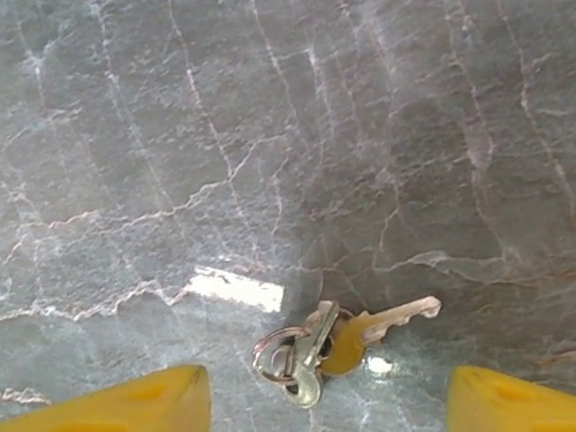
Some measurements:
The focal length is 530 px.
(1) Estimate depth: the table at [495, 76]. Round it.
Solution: Its depth is about 9 cm.
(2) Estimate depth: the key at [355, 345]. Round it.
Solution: Its depth is about 11 cm.
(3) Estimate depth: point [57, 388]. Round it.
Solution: Its depth is about 15 cm.
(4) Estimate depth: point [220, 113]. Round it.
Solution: Its depth is about 11 cm.
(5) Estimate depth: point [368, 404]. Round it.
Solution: Its depth is about 11 cm.
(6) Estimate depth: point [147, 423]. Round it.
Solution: Its depth is about 7 cm.
